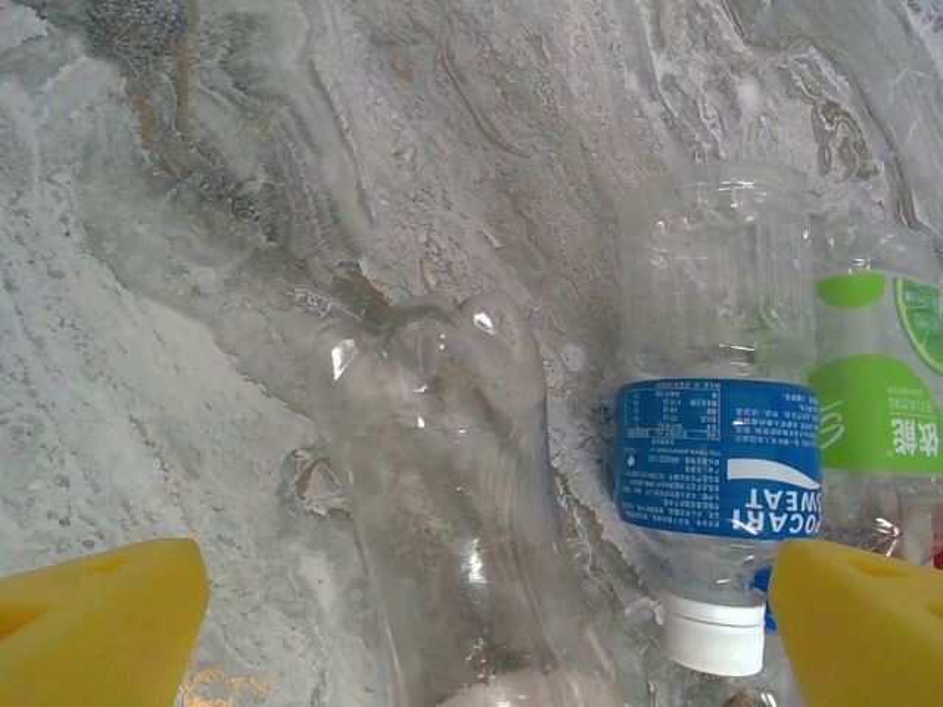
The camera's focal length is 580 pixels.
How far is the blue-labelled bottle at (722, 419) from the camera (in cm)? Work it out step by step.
Actual size ~ 6.1 cm
Edge pixels: (615, 419), (818, 419)
Size in the image = 818 - 615 = 203 px
Depth = focal length * actual size / size in the image = 580 * 6.1 / 203 = 17.4 cm
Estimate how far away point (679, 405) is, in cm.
17.4
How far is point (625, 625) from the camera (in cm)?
21.0
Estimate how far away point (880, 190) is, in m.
0.314
